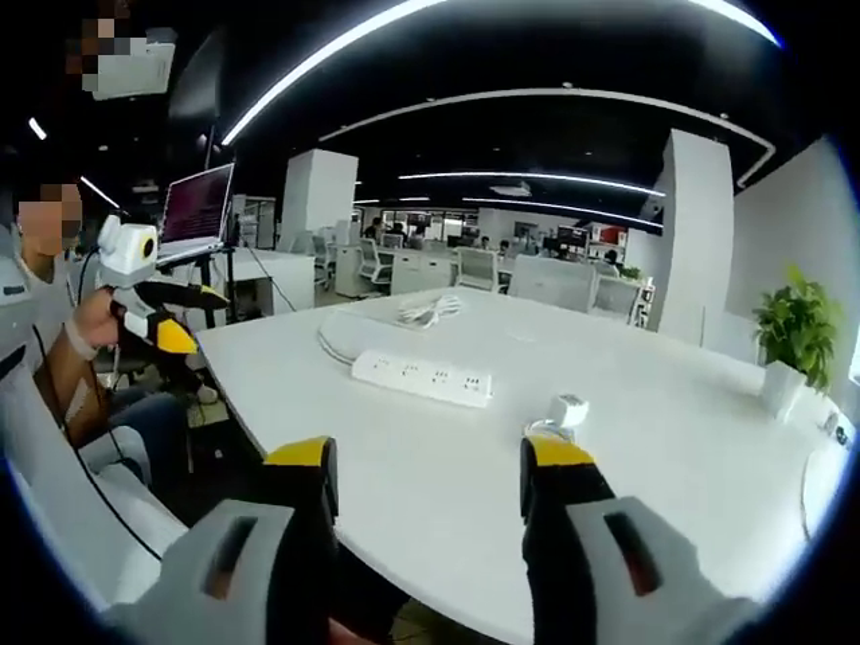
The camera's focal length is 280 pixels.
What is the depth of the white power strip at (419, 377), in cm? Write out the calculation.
Physical size ≈ 20.3 cm
Endpoints: (354, 363), (491, 393)
Apparent size = √((491 - 354)² + (393 - 363)²) = 140 px
Depth = focal length × physical size / apparent size = 280 × 20.3 / 140 = 40.6 cm
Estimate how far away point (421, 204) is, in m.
5.147
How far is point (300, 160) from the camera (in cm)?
420.2
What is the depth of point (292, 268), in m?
2.053
